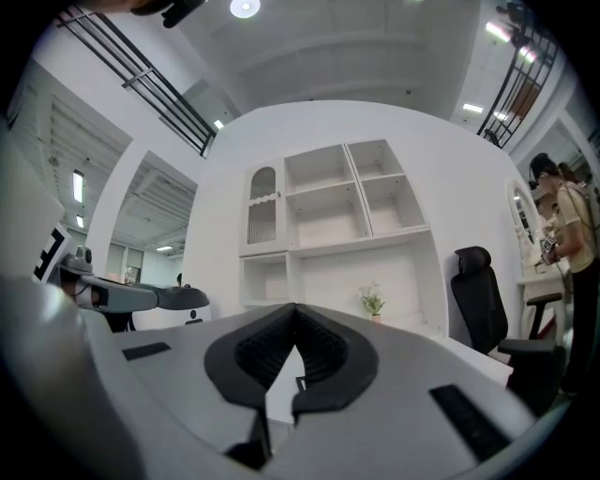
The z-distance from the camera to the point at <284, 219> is 73 centimeters.
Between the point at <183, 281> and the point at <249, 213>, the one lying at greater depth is the point at <183, 281>.
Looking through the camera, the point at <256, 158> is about 135 centimeters away.
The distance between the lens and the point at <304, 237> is 95 centimeters.
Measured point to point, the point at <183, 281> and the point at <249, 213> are 116 centimeters apart.
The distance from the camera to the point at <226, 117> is 341 centimeters.
